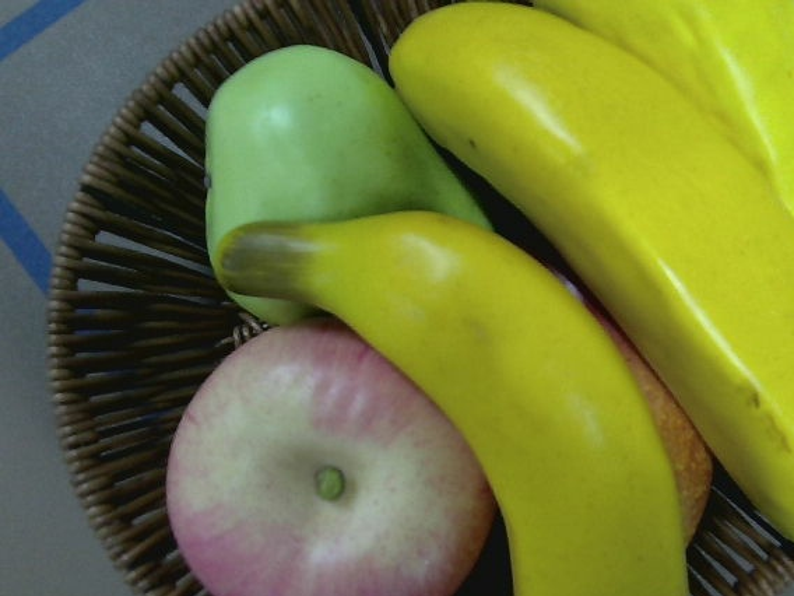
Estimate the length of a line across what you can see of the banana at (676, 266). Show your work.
Real size: about 4.2 cm
Edges: (616, 319), (769, 184)
Size in the image = sqrt((769 - 616)^2 + (319 - 184)^2) = 204 px
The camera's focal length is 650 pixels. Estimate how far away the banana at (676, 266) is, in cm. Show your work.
Distance = focal length * real size / size in the image = 650 * 4.2 / 204 = 13.4 cm
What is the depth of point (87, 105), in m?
0.231
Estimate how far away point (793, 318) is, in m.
0.136
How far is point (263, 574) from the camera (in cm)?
14.3
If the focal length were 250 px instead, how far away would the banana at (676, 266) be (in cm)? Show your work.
Distance = focal length * real size / size in the image = 250 * 4.2 / 204 = 5.1 cm
